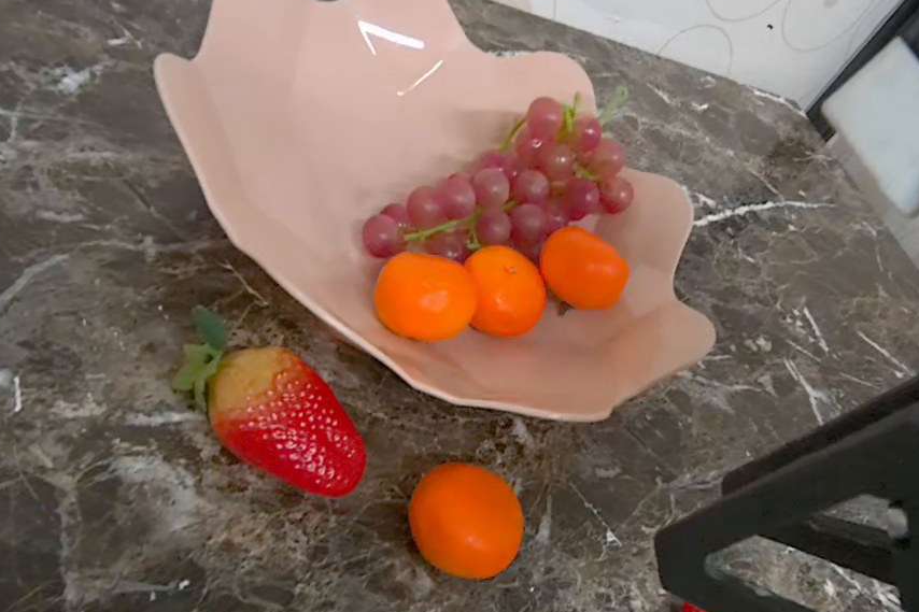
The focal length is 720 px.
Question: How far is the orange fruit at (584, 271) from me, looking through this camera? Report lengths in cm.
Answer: About 33.4 cm.

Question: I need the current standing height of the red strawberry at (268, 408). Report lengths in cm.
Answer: About 3.3 cm.

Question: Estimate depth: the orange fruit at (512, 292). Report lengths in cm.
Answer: About 32.7 cm.

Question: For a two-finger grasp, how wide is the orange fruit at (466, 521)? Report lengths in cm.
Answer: About 4.1 cm.

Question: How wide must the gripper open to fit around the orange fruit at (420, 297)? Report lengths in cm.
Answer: About 4.4 cm.

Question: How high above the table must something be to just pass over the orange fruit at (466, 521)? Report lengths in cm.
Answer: About 3.2 cm.

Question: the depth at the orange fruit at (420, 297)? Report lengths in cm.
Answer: About 29.7 cm.

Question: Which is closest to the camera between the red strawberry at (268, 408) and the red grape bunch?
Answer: The red strawberry.

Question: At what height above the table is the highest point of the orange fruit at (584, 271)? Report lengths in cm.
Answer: About 5.6 cm.

